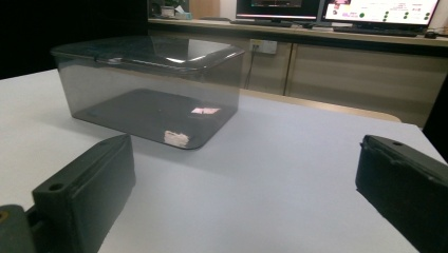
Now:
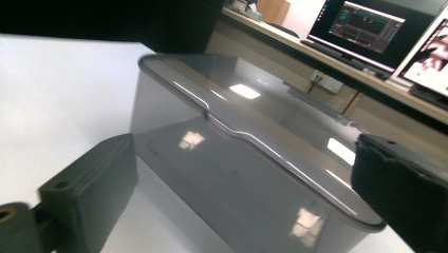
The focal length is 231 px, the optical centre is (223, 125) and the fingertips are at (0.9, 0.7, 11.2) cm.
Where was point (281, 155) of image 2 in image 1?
[143, 60]
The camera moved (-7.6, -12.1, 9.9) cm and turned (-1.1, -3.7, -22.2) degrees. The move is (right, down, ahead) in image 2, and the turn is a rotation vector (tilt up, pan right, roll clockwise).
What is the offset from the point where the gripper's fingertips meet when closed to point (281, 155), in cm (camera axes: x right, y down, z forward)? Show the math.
Same point in image 1: (143, 60)
Lens distortion: small
With the camera's turn undone = (143, 60) rotated by (1.1, 3.7, 22.2) degrees = (189, 34)
Disparity in y = 34 - 155 = -121 px
Pixels from centre = 34 - 125 = -91 px
Depth = (focal length × move down - pixels from centre × move ahead) / disparity = (231 × (-12.1) - (-91) × 9.9) / (-121) = (-2795.1 - (-900.9)) / (-121) = -1894.2 / (-121) = 15.7 cm
Right of the camera = (x - centre x) × depth / focal length = (281 - 223) × 15.7 / 231 = 3.9 cm
Down from the camera = (y - centre y) × depth / focal length = (155 - 125) × 15.7 / 231 = 2.0 cm
From the fingertips = (right, down, depth) - fingertips = (3.9, 2.0, 15.7) - (0.9, 0.7, 11.2) = (3.0, 1.3, 4.5) cm
If I closed now, would that point be between the fingertips? no
